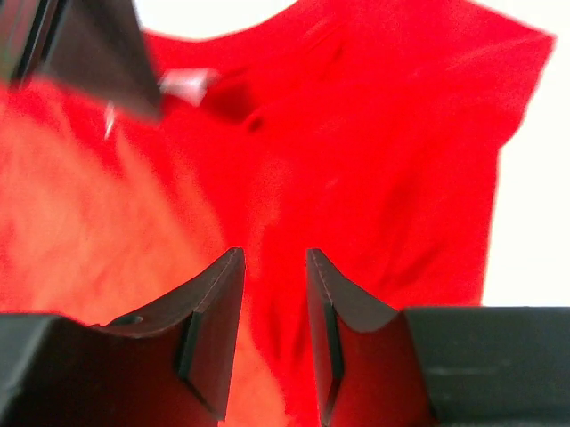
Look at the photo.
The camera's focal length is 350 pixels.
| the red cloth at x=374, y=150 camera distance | 17.0cm |
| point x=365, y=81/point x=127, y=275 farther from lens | point x=127, y=275 |
